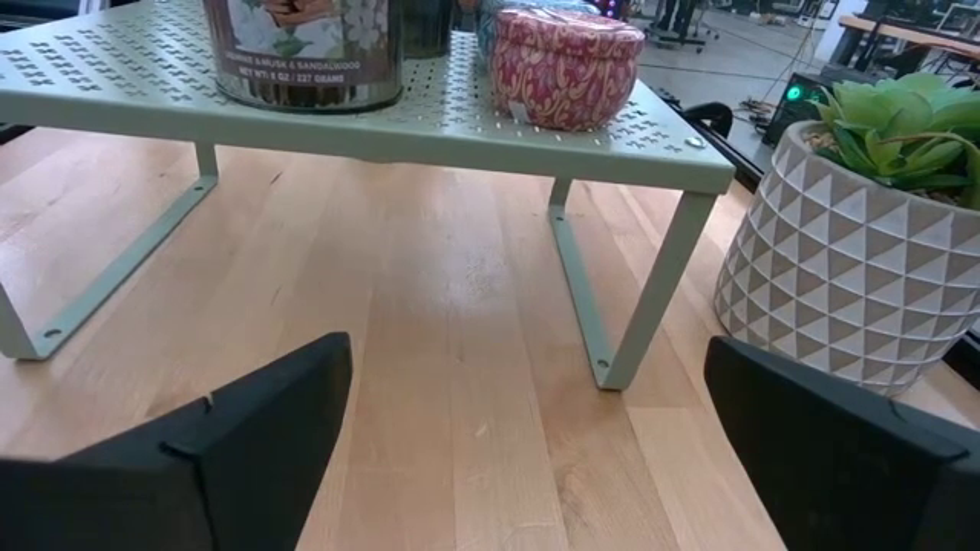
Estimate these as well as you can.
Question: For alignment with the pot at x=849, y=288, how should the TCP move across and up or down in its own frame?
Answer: 17.6 centimetres to the right / 4.0 centimetres down

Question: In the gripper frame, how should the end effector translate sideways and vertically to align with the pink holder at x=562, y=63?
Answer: 1.6 centimetres to the right / 6.6 centimetres up

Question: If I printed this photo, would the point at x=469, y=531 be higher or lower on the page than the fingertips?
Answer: lower

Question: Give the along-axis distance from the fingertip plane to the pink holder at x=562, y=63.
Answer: about 10.7 centimetres

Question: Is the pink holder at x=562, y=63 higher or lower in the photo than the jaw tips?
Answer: higher

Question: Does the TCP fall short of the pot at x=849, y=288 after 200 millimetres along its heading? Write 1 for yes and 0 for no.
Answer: 0

